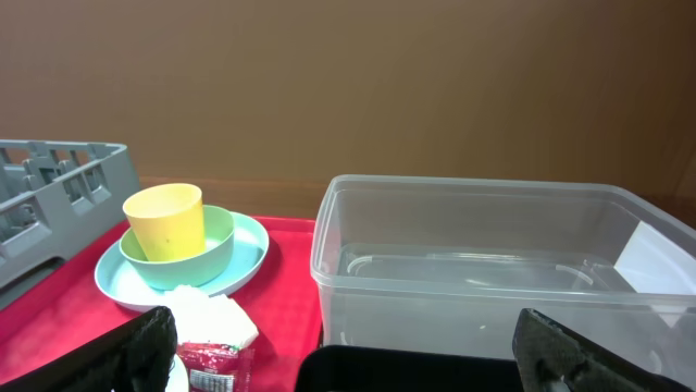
Operator: To spot the red serving tray at [61, 315] near the beginning of an edge-to-edge sweep of the photo, should the sweep begin at the right or left edge?
Robot: left
Operator: If this photo were flipped horizontally, which side would the bowl at [191, 271] be on, left or right?
Robot: right
